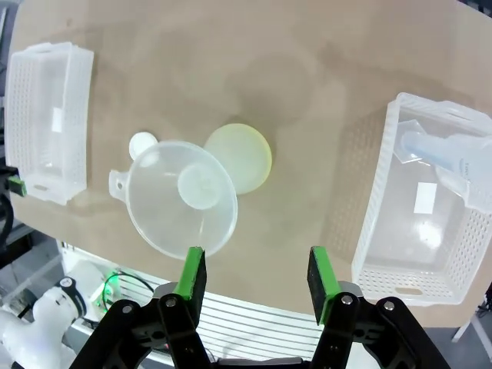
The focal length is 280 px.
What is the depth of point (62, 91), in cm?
44.9
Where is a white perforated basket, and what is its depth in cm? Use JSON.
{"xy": [48, 80], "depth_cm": 44.9}
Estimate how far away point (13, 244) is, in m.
1.61
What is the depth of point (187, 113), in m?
0.42
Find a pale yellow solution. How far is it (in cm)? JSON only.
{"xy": [240, 147], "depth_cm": 40.3}
